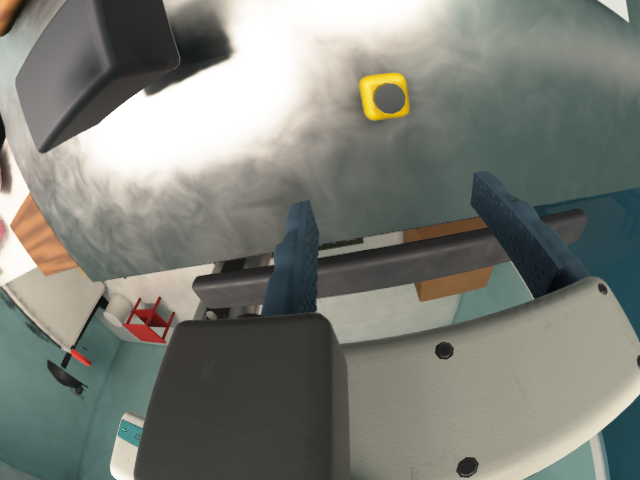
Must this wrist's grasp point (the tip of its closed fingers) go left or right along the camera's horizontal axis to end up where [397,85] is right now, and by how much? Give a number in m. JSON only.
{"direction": "right", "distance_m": 0.061}

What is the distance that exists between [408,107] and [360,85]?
4.1cm

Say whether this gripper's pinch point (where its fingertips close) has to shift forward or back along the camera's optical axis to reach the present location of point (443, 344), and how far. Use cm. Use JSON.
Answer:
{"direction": "back", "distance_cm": 9.1}

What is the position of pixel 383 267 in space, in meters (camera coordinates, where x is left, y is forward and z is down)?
(-0.077, 0.290, 0.033)

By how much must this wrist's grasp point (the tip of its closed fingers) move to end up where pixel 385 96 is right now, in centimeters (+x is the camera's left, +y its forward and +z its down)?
(-5.0, 1.6, -9.0)

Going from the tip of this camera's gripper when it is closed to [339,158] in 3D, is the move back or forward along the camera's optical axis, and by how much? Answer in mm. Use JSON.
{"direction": "forward", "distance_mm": 90}

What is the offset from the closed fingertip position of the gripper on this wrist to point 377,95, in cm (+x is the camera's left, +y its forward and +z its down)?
(-4.4, 1.6, -9.0)

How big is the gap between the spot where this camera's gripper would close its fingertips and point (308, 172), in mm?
114

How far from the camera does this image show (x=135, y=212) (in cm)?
26.5

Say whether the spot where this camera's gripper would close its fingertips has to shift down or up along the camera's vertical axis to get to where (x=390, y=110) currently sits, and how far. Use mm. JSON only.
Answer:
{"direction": "up", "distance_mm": 82}

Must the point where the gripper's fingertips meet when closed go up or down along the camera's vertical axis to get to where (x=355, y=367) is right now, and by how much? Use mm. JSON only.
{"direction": "down", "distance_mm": 41}

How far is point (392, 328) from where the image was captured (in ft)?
7.108

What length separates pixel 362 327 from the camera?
214.3 centimetres

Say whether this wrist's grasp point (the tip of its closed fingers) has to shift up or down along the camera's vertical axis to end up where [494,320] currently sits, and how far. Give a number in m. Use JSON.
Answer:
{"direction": "down", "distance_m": 0.033}

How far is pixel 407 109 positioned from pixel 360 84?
4.1cm

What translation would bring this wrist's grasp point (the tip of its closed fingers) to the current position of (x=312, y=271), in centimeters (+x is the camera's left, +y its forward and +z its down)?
(0.1, -2.9, 2.7)

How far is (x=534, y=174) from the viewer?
21.8 centimetres

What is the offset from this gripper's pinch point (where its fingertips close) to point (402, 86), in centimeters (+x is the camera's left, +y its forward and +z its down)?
(-6.5, 1.7, -10.3)

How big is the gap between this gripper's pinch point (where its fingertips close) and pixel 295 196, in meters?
0.124

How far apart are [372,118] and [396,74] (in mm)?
41
